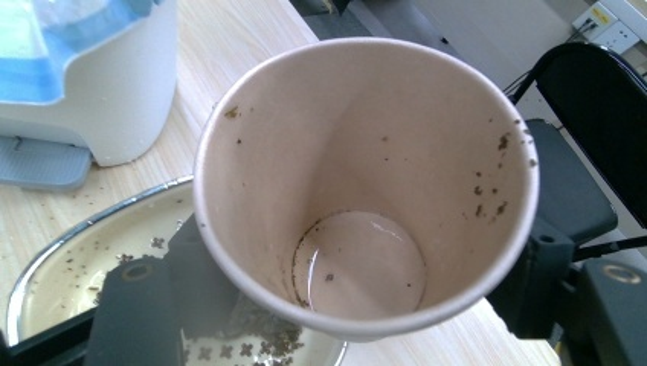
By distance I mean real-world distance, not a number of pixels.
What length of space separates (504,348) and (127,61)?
44.8cm

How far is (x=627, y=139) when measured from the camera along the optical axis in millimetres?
629

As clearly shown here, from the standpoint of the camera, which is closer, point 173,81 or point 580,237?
point 173,81

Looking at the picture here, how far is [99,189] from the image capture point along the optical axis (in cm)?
30.0

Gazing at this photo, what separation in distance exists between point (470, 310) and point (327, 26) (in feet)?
4.886

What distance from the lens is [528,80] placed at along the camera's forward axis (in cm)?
81.3

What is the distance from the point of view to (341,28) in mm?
1596

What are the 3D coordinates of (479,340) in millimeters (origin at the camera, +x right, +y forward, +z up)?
(170, 357, -172)

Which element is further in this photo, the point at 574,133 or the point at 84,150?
the point at 574,133

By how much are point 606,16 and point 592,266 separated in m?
1.343

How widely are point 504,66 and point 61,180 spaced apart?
1.498 meters

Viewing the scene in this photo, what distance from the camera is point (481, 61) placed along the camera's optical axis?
1.396 meters

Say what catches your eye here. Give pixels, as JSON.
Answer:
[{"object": "paper cup", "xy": [366, 183]}]

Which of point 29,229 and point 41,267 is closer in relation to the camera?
point 41,267

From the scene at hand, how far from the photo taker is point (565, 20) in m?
1.121

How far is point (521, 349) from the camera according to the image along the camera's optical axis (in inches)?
14.55

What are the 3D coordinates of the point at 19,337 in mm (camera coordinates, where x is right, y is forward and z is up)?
(-129, 140, -66)

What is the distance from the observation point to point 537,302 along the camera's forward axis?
0.072 m
